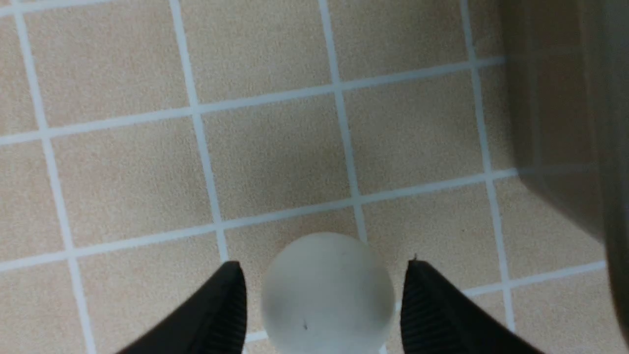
Relative to the camera, the point at x=414, y=331 sits at a depth of 106 mm.
Straight-line distance, the point at x=285, y=179 to the point at x=414, y=331: 67 mm.
For the point at x=85, y=227 versus the point at x=613, y=254, the deeper object is the point at x=85, y=227.
